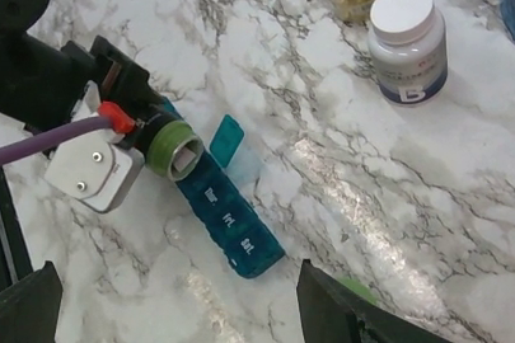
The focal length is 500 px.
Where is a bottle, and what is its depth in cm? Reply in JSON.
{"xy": [407, 28], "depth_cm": 31.5}
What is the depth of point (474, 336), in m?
0.320
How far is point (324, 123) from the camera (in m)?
0.418
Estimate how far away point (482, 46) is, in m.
0.379
